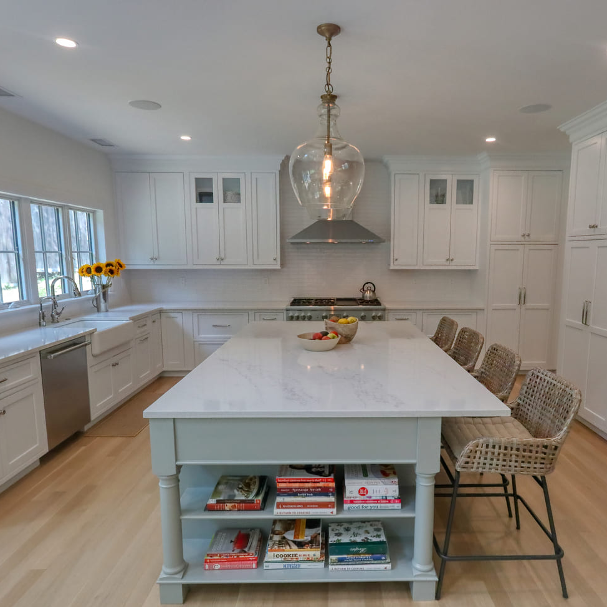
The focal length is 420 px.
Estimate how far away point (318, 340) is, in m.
2.549
